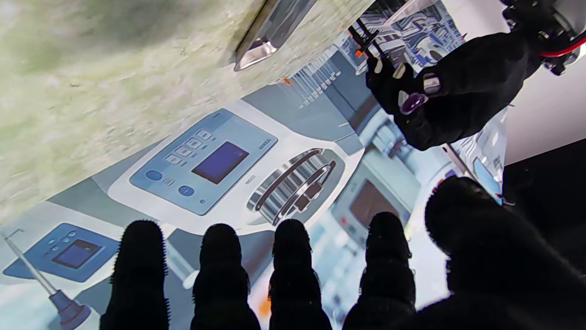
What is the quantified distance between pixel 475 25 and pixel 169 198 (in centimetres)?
370.3

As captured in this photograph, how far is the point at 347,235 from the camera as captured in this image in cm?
83.6

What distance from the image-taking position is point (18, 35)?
0.623 feet

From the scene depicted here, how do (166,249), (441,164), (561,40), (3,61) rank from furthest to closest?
(441,164)
(166,249)
(561,40)
(3,61)

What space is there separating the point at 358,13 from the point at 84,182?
78.8 centimetres

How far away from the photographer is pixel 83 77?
27.1 cm

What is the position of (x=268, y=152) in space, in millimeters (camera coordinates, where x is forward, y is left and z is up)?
(817, 67, 33)

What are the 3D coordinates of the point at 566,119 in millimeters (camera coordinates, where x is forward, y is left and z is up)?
(3241, -2943, 485)

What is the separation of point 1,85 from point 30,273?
15.35 inches

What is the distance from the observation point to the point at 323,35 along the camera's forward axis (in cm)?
81.1

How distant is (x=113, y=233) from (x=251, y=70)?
407 millimetres

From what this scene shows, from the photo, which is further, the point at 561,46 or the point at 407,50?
the point at 407,50

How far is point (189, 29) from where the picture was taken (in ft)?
1.072

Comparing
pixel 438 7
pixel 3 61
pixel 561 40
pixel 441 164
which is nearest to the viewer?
pixel 3 61

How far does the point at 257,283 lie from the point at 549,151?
4.390 m

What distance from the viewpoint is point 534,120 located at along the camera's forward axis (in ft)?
11.088

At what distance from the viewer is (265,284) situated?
63.7 centimetres

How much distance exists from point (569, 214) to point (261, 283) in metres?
3.994

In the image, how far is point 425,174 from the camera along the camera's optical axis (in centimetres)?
123.3

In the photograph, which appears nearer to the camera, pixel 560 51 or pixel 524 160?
pixel 560 51

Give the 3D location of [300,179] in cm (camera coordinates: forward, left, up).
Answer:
(83.6, -2.2, -4.0)

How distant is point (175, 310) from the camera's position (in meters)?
0.533

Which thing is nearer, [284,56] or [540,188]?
[284,56]
